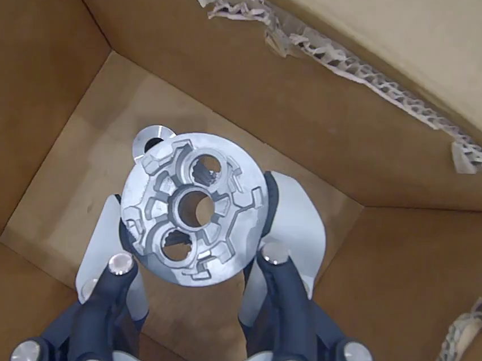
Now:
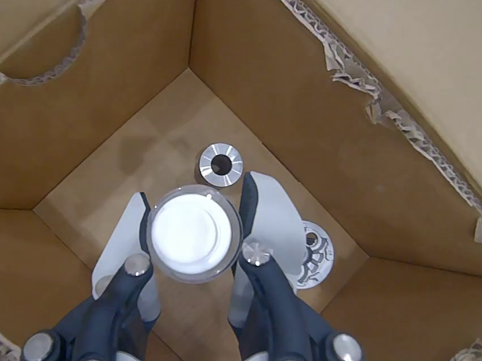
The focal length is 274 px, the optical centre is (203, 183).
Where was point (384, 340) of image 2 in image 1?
[382, 306]
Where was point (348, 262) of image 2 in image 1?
[340, 218]
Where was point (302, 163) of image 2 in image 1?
[256, 124]
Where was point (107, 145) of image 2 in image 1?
[54, 157]
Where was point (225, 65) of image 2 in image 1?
[136, 38]
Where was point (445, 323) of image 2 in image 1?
[445, 279]
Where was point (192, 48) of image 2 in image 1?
[104, 30]
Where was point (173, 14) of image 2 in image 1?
[44, 0]
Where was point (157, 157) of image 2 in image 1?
[106, 156]
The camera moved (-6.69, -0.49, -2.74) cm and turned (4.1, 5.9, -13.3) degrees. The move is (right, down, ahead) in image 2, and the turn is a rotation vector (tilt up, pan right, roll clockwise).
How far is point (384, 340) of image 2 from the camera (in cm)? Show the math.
Match in image 1: (382, 306)
Lens distortion: too large to triangulate
Depth by eye ~ 21.5 cm
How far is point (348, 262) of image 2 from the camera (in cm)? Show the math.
Match in image 1: (340, 218)
Lens distortion: small
Without the rotation = (340, 218) rotated by (-4.1, -5.9, 13.3) degrees = (295, 263)
Shift in x = 295 - 348 = -53 px
Pixels from centre = 295 - 203 = 92 px
Depth = (focal length * move right - pixels from centre * move ahead) / shift = (274 * (-6.69) - 92 * (-2.74)) / (-53) = (-1833.06 - (-252.08)) / (-53) = -1580.98 / (-53) = 29.8 cm
